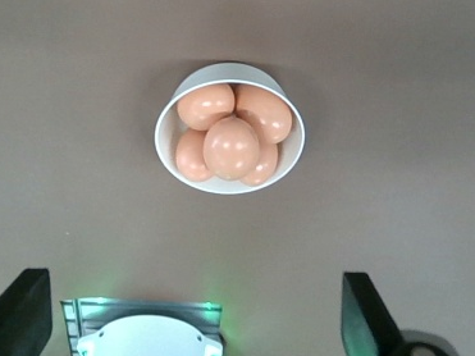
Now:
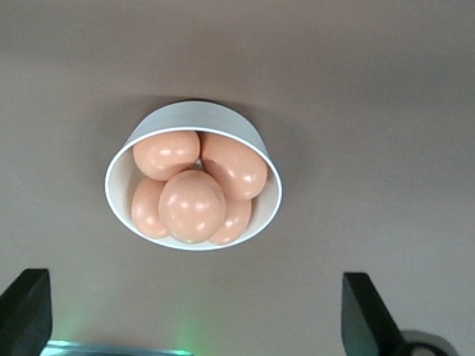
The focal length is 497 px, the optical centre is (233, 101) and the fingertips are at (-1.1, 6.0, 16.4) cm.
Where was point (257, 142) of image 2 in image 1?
[284, 95]
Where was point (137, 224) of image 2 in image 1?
[182, 171]
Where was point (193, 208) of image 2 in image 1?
[233, 148]
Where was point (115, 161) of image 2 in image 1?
[163, 116]
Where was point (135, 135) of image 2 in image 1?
[178, 92]
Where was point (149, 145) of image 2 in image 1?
[191, 99]
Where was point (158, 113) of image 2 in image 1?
[196, 74]
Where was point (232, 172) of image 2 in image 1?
[263, 119]
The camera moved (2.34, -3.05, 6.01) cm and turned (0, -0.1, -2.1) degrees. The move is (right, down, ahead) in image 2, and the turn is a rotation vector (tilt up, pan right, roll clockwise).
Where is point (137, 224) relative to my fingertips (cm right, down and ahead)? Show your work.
Match in image 1: (182, 171)
Lens distortion: small
With the camera's turn undone = (182, 171) rotated by (0, 0.1, 2.1) degrees = (180, 169)
Parallax in y = 169 - 224 = -55 px
Pixels from centre = 169 - 101 = 68 px
Depth = (focal length × move down - pixels from centre × move ahead) / parallax = (497 × (-3.05) - 68 × 6.01) / (-55) = (-1515.85 - 408.68) / (-55) = -1924.53 / (-55) = 35.0 cm
Right of the camera = (x - centre x) × depth / focal length = (137 - 233) × 35.0 / 497 = -6.8 cm
Down from the camera = (y - centre y) × depth / focal length = (224 - 101) × 35.0 / 497 = 8.7 cm
From the fingertips = (right, down, depth) - fingertips = (-6.8, 8.7, 35.0) - (-1.1, 6.0, 16.4) = (-5.7, 2.7, 18.6) cm
Would the fingertips close on that exact spot? no
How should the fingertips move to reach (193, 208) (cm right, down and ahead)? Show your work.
Match in image 1: (233, 148)
Lens distortion: small
With the camera's turn undone = (233, 148) rotated by (0, 0.1, 2.1) degrees = (232, 148)
Parallax in y = 148 - 208 = -60 px
Pixels from centre = 148 - 101 = 47 px
Depth = (focal length × move down - pixels from centre × move ahead) / parallax = (497 × (-3.05) - 47 × 6.01) / (-60) = (-1515.85 - 282.47) / (-60) = -1798.32 / (-60) = 30.0 cm
Right of the camera = (x - centre x) × depth / focal length = (193 - 233) × 30.0 / 497 = -2.4 cm
Down from the camera = (y - centre y) × depth / focal length = (208 - 101) × 30.0 / 497 = 6.5 cm
From the fingertips = (right, down, depth) - fingertips = (-2.4, 6.5, 30.0) - (-1.1, 6.0, 16.4) = (-1.3, 0.5, 13.6) cm
Would the fingertips close on that exact spot? no
